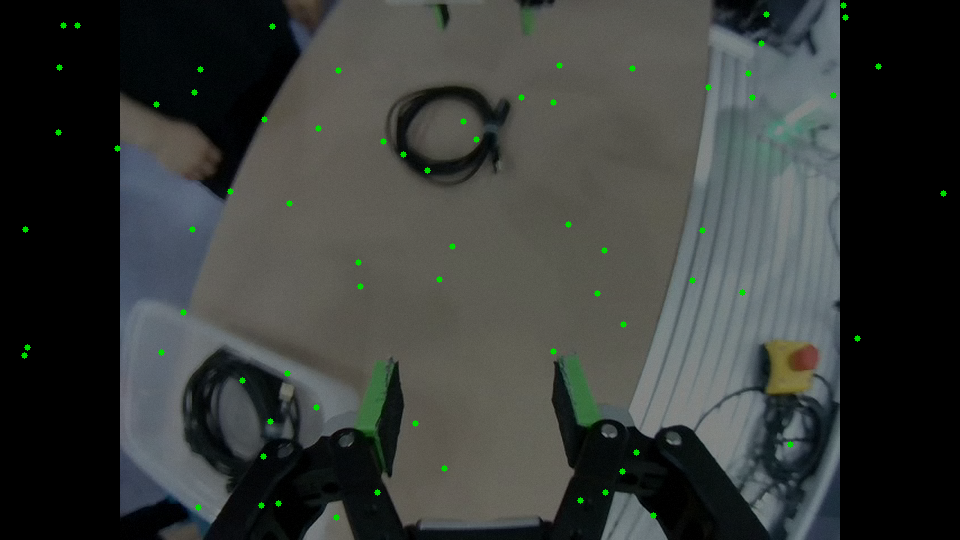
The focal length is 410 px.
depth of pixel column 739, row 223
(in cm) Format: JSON {"answer_cm": 57.6}
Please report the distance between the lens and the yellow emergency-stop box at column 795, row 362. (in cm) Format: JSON {"answer_cm": 45.7}
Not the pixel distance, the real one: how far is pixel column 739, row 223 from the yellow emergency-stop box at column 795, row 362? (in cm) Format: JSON {"answer_cm": 24.6}
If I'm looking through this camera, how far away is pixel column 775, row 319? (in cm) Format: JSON {"answer_cm": 54.5}
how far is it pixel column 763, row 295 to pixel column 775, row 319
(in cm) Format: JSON {"answer_cm": 4.7}
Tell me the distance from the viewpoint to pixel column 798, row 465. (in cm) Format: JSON {"answer_cm": 47.6}
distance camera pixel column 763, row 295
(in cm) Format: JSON {"answer_cm": 55.4}
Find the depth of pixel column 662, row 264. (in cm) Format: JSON {"answer_cm": 43.8}
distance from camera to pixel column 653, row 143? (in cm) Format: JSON {"answer_cm": 46.2}
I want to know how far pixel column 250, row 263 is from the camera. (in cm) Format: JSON {"answer_cm": 49.2}
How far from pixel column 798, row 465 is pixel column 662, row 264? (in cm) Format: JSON {"answer_cm": 46.3}
